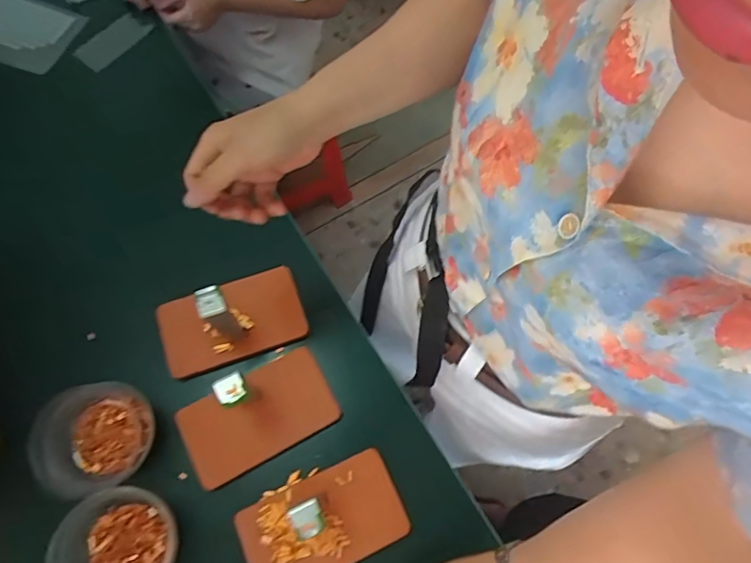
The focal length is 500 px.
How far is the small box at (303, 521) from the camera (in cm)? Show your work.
Edge pixels: (300, 503), (316, 536)
Real size ≈ 3.3 cm
Size in the image = √((316 − 300)² + (536 − 503)²) = 37 px
Depth = focal length × real size ÷ size in the image = 500 × 3.3 ÷ 37 = 44.6 cm
